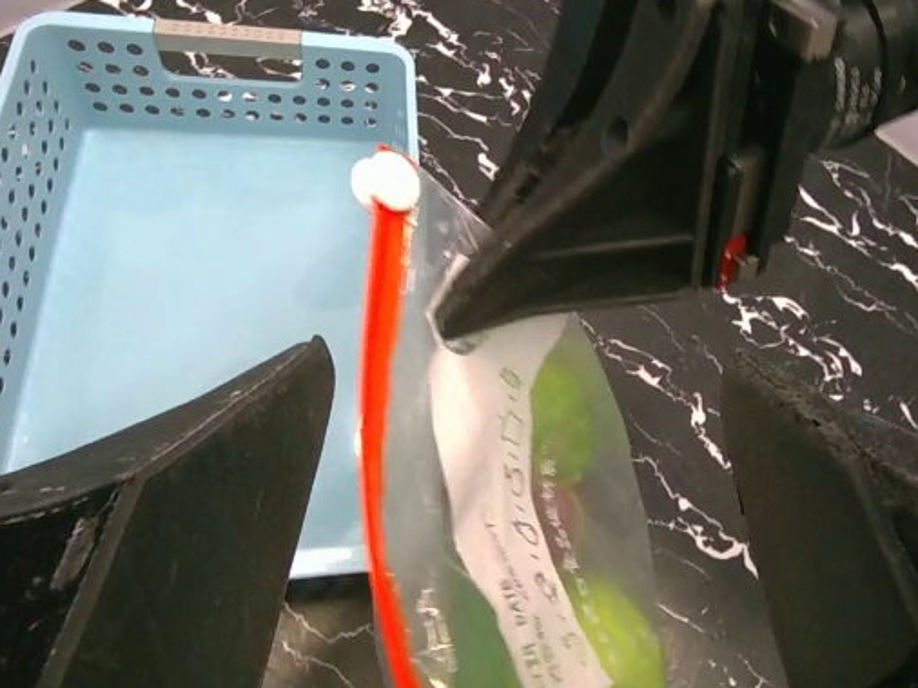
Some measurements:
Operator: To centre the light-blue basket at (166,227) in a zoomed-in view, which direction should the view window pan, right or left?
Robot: Left.
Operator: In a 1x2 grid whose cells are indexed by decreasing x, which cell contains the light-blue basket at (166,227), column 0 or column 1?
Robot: Column 1.
